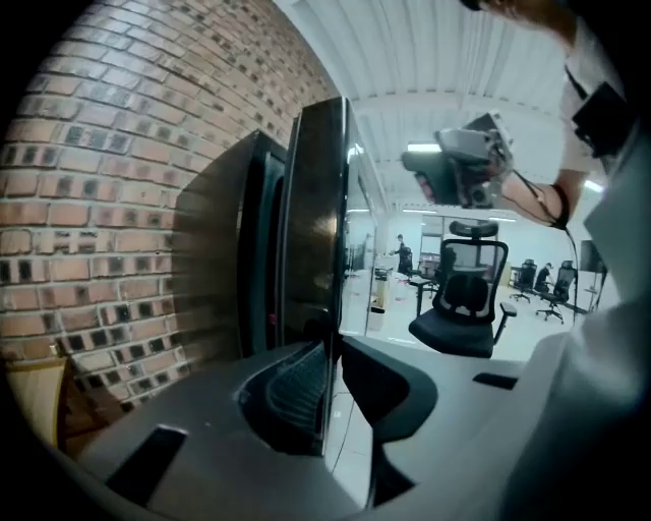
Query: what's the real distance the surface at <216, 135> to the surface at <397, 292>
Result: 2.56 m
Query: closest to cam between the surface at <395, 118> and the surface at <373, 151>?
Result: the surface at <395, 118>
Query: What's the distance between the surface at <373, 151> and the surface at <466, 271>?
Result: 2.83 m
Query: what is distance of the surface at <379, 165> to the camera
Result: 3.10 m
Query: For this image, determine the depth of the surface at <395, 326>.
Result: 1.74 m
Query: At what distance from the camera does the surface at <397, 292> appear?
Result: 2.24 m
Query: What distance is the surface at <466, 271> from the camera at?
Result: 0.91 m
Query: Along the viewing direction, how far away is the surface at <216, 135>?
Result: 0.36 m
